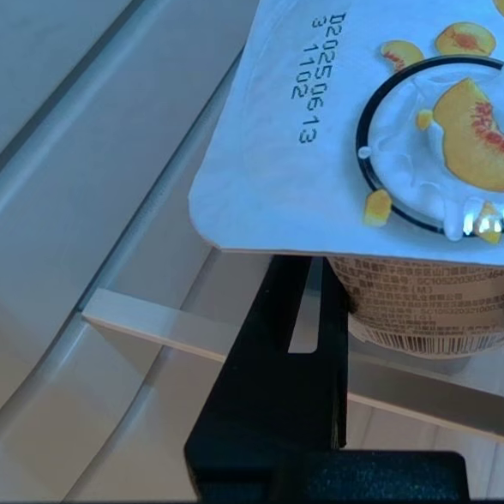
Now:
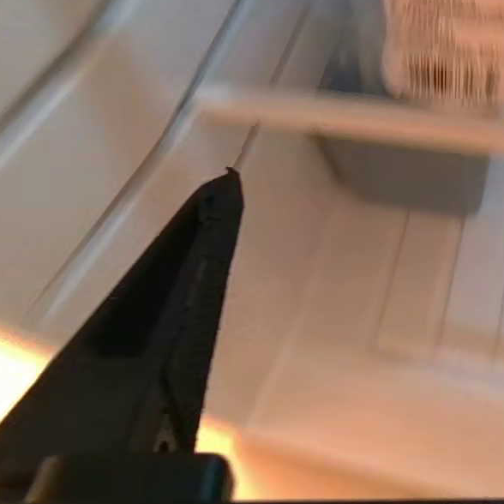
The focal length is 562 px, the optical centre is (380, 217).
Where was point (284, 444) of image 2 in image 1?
out of view
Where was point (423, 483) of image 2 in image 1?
out of view
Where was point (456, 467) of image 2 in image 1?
out of view
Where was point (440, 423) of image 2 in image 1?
out of view
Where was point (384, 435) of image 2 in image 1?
out of view
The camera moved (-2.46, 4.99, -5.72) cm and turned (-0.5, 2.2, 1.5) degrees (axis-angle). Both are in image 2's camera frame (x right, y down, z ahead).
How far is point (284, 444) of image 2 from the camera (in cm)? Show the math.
Match in image 1: out of view, so can't triangulate
Estimated depth ≈ 27.6 cm
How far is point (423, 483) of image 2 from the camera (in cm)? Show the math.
Match in image 1: out of view, so can't triangulate
Estimated depth ≈ 25.9 cm
